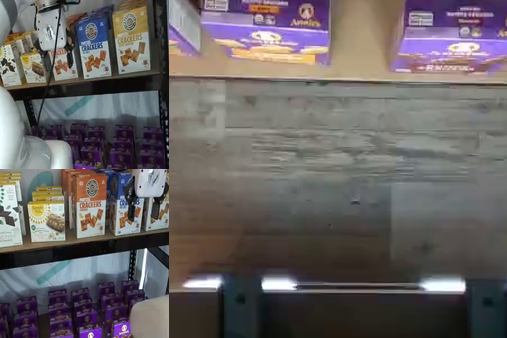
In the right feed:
[INFO] estimated 3D distance, pixel (458, 69) to pixel (419, 192): 203 mm.
[INFO] range to pixel (458, 69): 893 mm.
[INFO] distance camera to pixel (453, 79): 951 mm.
[INFO] viewer distance to pixel (419, 192): 1006 mm.
[INFO] pixel (242, 149) depth value: 1008 mm.
[INFO] pixel (288, 4) depth value: 737 mm.
[INFO] distance from pixel (378, 329) to pixel (453, 79): 416 mm.
